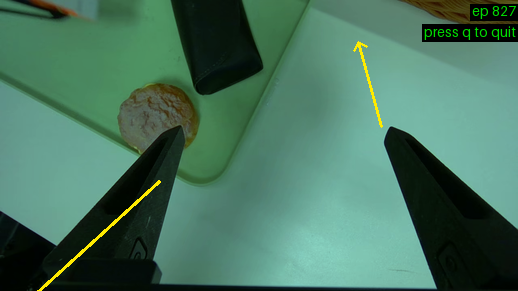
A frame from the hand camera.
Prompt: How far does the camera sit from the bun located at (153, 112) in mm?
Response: About 232 millimetres

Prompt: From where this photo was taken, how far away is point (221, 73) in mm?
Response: About 254 millimetres

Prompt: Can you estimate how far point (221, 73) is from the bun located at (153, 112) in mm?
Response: About 74 millimetres

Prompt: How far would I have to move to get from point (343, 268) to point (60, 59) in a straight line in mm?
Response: About 395 millimetres

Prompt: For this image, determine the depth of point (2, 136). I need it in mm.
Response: About 315 millimetres

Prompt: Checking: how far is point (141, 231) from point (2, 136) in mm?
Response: About 369 millimetres

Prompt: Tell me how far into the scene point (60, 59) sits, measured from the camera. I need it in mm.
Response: About 308 millimetres

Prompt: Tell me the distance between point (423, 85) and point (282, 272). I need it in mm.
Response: About 239 millimetres

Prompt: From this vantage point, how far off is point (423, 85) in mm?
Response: About 264 millimetres

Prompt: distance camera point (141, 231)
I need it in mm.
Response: About 76 millimetres

